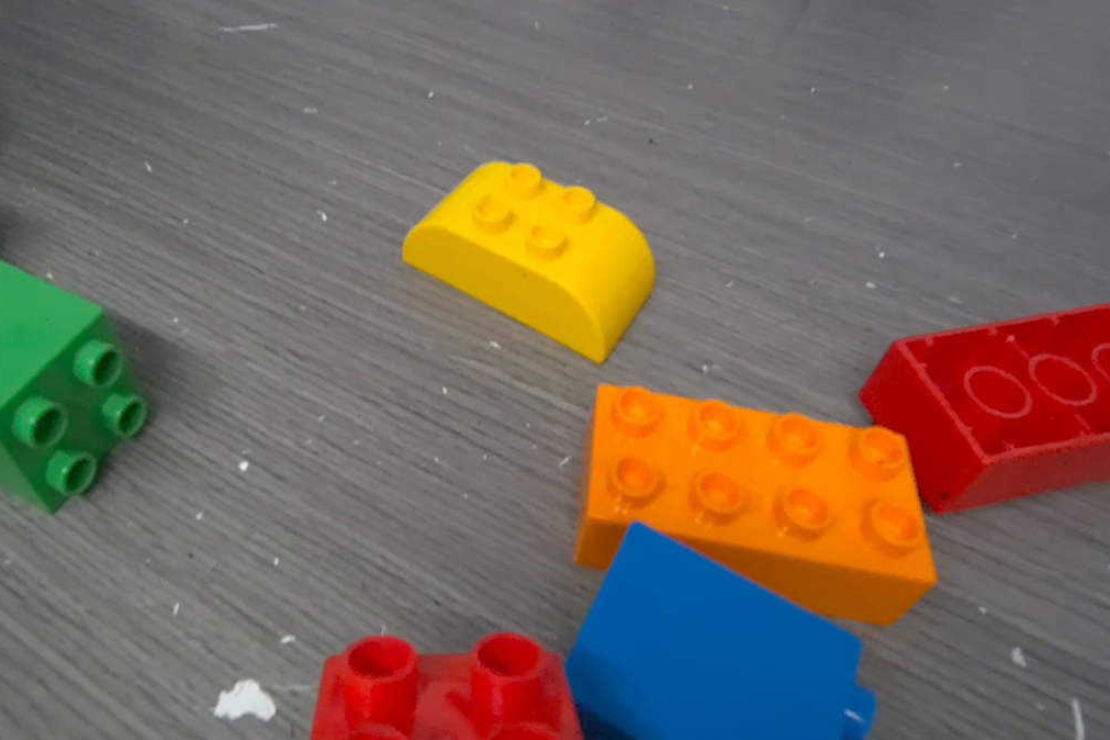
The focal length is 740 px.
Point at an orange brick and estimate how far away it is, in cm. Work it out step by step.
Position in the image: (791, 494)
Opposite edges: (586, 476), (924, 534)
Span in pixels = √((924 − 586)² + (534 − 476)²) = 343 px
Physical span ≈ 6.1 cm
Depth = focal length × physical span / span in pixels = 740 × 6.1 / 343 = 13.2 cm
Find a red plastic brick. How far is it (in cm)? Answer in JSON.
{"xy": [1046, 402], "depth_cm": 15.3}
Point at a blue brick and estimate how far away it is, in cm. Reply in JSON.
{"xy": [725, 699], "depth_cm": 10.1}
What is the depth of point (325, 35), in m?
0.283
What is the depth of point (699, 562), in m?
0.114
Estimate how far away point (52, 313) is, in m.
0.148
